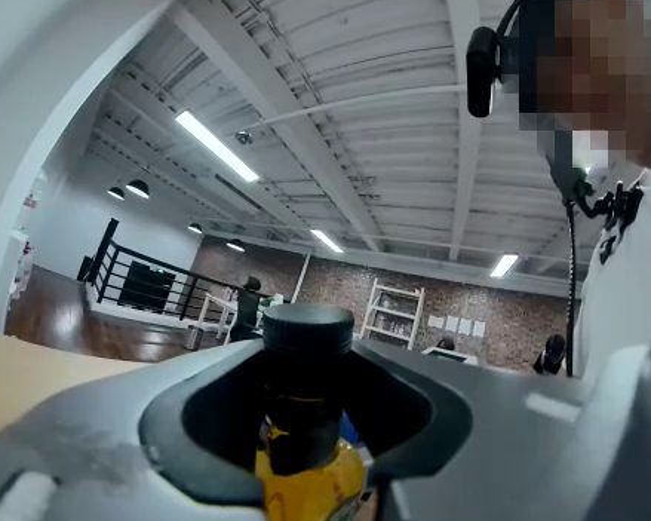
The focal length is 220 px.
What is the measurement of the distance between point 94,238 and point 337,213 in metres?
5.92

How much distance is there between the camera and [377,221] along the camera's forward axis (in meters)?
4.31

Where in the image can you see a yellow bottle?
(313,503)

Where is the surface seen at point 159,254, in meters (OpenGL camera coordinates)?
(-4.096, 0.031, -4.668)

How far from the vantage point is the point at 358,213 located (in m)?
3.57

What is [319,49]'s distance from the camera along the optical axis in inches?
51.58

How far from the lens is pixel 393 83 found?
59.25 inches

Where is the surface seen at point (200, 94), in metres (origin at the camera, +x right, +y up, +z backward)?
(-1.449, 1.951, -1.936)

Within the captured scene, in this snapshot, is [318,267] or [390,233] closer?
[390,233]

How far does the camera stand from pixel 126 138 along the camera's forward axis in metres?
3.05

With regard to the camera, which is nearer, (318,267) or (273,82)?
(273,82)

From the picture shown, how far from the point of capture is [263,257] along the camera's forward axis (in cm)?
571.8

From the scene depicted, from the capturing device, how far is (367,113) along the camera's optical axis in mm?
1897

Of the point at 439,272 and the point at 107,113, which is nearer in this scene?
the point at 107,113

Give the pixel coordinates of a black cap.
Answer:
(307, 328)

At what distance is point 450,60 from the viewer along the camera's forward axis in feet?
3.79

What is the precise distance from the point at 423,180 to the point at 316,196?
74.29 inches

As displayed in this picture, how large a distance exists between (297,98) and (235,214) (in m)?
3.76

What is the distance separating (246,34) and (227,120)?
4.481 feet
